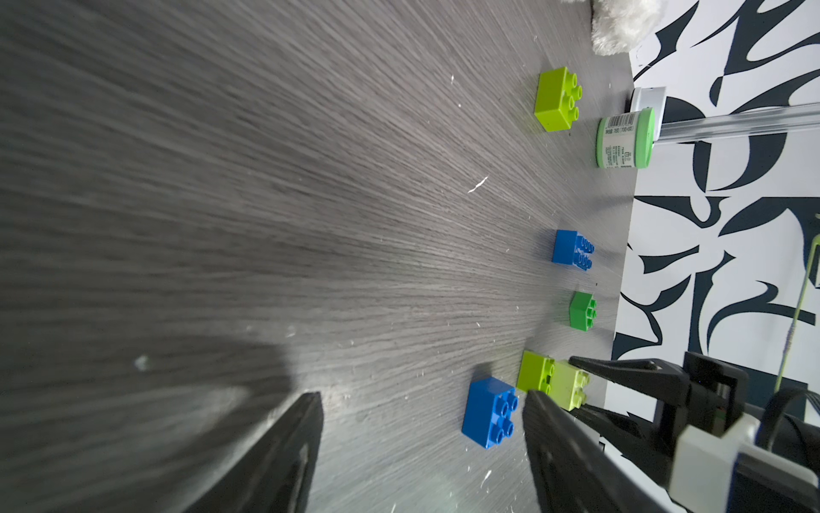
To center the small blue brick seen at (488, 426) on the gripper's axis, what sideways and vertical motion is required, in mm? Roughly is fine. 45 mm right, then 86 mm down.
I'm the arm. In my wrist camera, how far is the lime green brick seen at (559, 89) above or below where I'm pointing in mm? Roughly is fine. 89 mm up.
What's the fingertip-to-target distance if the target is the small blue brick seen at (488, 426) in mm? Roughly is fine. 109 mm.
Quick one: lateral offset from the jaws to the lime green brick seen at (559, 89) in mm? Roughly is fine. 105 mm right.
